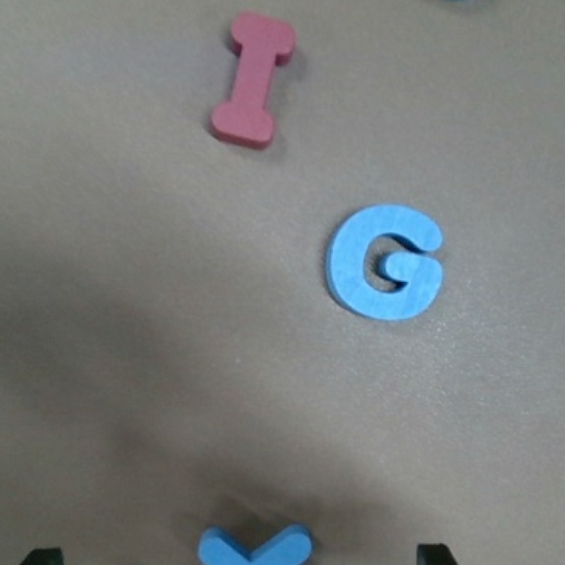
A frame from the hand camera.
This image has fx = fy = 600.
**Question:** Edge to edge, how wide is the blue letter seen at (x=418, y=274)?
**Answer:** 30 mm.

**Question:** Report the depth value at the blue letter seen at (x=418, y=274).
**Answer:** 161 mm.

